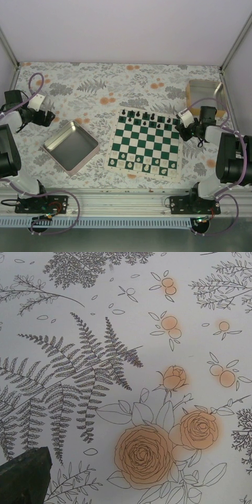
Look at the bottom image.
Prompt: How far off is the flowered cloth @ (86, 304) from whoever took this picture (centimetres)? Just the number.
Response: 19

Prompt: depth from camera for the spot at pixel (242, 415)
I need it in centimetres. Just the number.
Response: 15

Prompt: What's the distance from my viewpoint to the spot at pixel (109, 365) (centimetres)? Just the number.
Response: 17

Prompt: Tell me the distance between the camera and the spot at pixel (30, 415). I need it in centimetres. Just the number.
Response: 17

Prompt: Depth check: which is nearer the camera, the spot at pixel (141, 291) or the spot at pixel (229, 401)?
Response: spot at pixel (229, 401)

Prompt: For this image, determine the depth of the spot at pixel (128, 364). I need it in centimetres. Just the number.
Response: 17

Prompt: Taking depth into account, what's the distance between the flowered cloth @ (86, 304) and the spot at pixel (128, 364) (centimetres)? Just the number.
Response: 6

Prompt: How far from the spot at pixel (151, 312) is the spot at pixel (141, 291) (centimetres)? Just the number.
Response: 2

